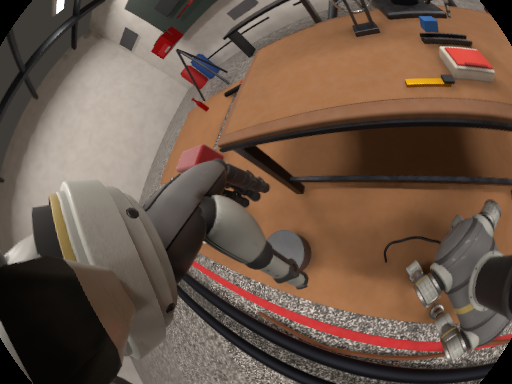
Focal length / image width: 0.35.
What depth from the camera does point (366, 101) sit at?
0.399m

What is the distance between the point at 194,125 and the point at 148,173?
9.166ft

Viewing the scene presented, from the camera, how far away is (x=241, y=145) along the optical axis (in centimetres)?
74.7

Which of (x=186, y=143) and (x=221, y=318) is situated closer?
(x=221, y=318)

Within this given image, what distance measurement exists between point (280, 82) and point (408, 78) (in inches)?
20.95

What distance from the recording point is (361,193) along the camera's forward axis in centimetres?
105.2

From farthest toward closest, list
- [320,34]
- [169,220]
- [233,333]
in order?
[233,333] > [320,34] > [169,220]

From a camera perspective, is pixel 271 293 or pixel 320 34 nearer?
pixel 320 34

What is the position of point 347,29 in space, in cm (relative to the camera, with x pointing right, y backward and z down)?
(45.2, -52.8, -80.4)

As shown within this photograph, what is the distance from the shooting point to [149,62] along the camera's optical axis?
4.394 meters

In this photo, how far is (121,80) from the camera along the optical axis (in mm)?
3845

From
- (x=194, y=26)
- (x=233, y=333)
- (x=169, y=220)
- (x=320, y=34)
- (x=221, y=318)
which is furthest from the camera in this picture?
(x=194, y=26)

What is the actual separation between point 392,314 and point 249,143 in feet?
4.088

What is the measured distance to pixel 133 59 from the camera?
3.950 metres

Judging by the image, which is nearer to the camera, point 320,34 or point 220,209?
point 220,209

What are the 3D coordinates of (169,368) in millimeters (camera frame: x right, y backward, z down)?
(-1444, -1640, 2946)

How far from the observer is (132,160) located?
4.581 meters

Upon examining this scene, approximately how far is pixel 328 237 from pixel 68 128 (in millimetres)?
6518

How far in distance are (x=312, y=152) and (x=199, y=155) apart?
1.266 metres

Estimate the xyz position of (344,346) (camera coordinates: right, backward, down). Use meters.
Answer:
(0.582, -0.746, 1.015)

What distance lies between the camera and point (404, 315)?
1.943 feet

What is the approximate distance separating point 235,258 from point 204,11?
16.275 ft

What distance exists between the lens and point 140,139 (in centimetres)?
472.3
